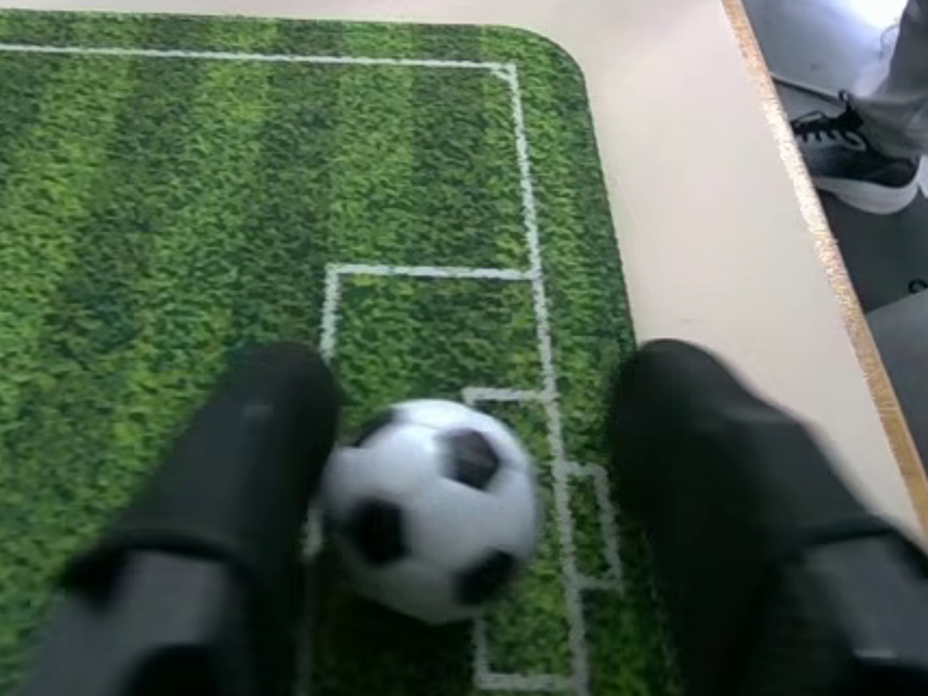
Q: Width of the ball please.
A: about 24 millimetres
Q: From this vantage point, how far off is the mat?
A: about 129 millimetres
